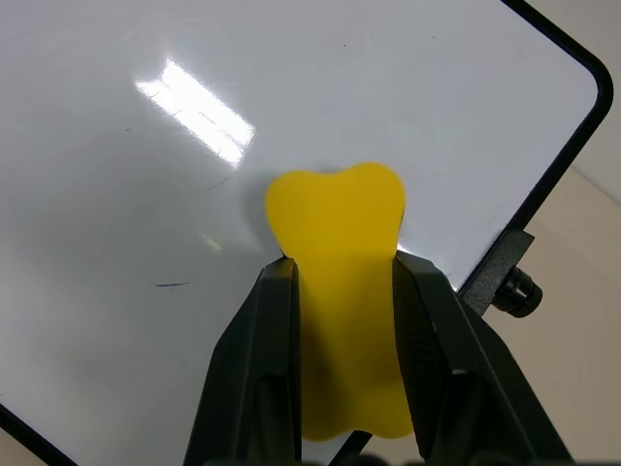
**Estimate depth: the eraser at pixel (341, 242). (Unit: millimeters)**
96 mm

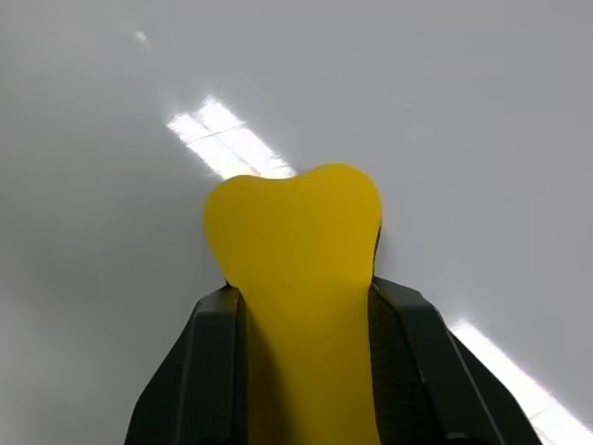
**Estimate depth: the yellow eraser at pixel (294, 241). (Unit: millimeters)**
98 mm

